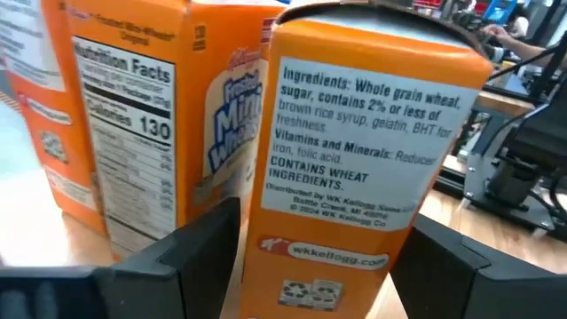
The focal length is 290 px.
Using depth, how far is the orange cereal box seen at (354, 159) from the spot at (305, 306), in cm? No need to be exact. 5 cm
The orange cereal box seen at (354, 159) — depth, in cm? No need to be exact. 6 cm
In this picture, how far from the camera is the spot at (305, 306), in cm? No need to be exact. 9 cm
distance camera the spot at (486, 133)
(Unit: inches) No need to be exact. 55 in
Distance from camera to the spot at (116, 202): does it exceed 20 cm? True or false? False
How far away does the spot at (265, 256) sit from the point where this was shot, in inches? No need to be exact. 3 in
